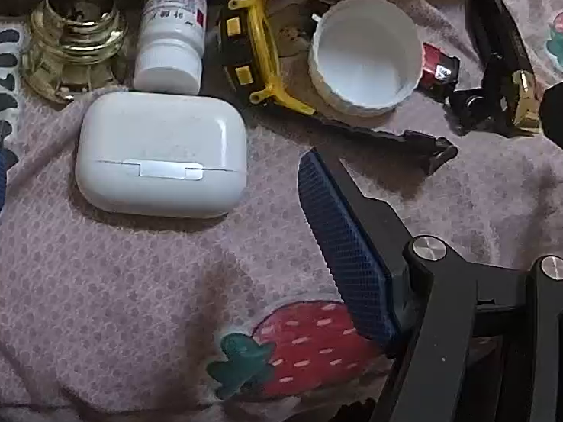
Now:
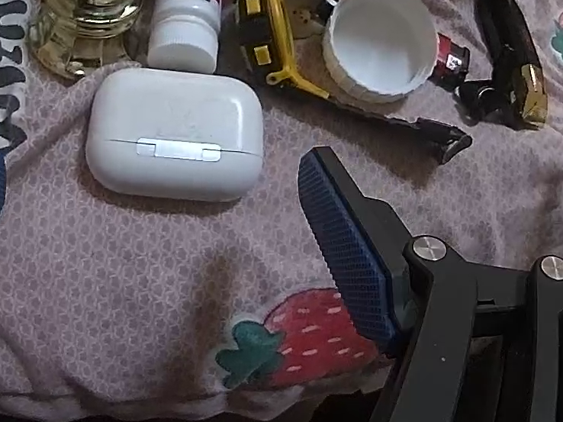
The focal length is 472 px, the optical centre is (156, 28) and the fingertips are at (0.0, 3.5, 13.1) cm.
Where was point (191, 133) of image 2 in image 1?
[176, 153]
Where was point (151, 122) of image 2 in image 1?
[136, 143]
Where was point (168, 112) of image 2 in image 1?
[153, 133]
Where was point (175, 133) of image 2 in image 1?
[160, 153]
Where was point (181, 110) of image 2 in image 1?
[165, 131]
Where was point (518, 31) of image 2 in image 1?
[509, 37]
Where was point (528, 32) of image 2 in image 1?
[519, 38]
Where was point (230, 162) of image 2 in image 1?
[214, 180]
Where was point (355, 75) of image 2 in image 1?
[339, 91]
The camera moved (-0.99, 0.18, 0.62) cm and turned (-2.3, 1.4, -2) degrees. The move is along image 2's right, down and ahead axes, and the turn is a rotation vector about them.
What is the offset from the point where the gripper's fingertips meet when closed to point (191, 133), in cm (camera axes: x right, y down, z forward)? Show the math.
Match in image 1: (176, 153)
Lens distortion: small
Without the rotation = (176, 153) rotated by (2.3, -1.4, 2) degrees = (160, 133)
Shift in x = 160 − 191 = -31 px
Pixels from centre = 160 − 156 = 4 px
Depth = (focal length × move right − pixels from centre × move ahead) / shift = (472 × (-0.99) − 4 × 0.62) / (-31) = (-467.28 − 2.48) / (-31) = -469.76 / (-31) = 15.2 cm
Right of the camera = (x − centre x) × depth / focal length = (191 − 156) × 15.2 / 472 = 1.1 cm
Down from the camera = (y − centre y) × depth / focal length = (133 − 28) × 15.2 / 472 = 3.4 cm
From the fingertips = (right, down, depth) − fingertips = (1.1, 3.4, 15.2) − (0.0, 3.5, 13.1) = (1.1, -0.1, 2.1) cm
Would closing now pinch that exact spot? no
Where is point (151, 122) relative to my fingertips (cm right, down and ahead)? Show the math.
Match in image 1: (136, 143)
Lens distortion: small
Without the rotation = (136, 143) rotated by (2.3, -1.4, 2) degrees = (121, 122)
Shift in x = 121 − 151 = -30 px
Pixels from centre = 121 − 156 = -35 px
Depth = (focal length × move right − pixels from centre × move ahead) / shift = (472 × (-0.99) − (-35) × 0.62) / (-30) = (-467.28 − (-21.7)) / (-30) = -445.58 / (-30) = 14.9 cm
Right of the camera = (x − centre x) × depth / focal length = (151 − 156) × 14.9 / 472 = -0.2 cm
Down from the camera = (y − centre y) × depth / focal length = (122 − 28) × 14.9 / 472 = 3.0 cm
From the fingertips = (right, down, depth) − fingertips = (-0.2, 3.0, 14.9) − (0.0, 3.5, 13.1) = (-0.2, -0.5, 1.8) cm
Would closing now pinch that exact spot? no
